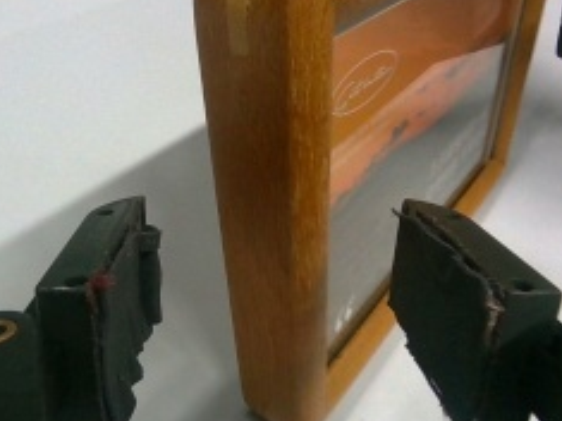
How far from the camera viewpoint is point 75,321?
69mm

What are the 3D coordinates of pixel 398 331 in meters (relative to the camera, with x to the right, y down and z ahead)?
(0.041, 0.043, 0.187)

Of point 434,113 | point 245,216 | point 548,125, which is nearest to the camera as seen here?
point 245,216

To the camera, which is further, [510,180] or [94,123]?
[510,180]

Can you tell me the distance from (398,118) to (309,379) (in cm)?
6.9

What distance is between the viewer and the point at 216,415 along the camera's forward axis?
0.483ft

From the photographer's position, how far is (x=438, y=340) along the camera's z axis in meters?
0.089

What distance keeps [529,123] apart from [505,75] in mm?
97

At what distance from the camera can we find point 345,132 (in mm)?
102

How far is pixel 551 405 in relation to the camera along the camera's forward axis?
74 millimetres

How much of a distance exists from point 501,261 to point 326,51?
0.041 m

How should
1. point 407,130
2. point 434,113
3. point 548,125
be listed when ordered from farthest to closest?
1. point 548,125
2. point 434,113
3. point 407,130

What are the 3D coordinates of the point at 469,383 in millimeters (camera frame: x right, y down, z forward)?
(28, 26, 80)

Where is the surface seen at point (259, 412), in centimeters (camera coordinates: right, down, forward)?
(-0.6, 5.7, 14.5)

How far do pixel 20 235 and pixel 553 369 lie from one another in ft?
0.502

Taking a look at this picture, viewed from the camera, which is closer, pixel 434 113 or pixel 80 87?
pixel 434 113

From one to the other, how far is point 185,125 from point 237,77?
14.4cm

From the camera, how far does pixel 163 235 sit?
0.181m

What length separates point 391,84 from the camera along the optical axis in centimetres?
12.0

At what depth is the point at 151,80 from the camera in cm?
23.4

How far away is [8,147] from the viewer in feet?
0.607

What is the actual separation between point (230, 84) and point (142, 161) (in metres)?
0.125

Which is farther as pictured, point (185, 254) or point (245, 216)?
point (185, 254)
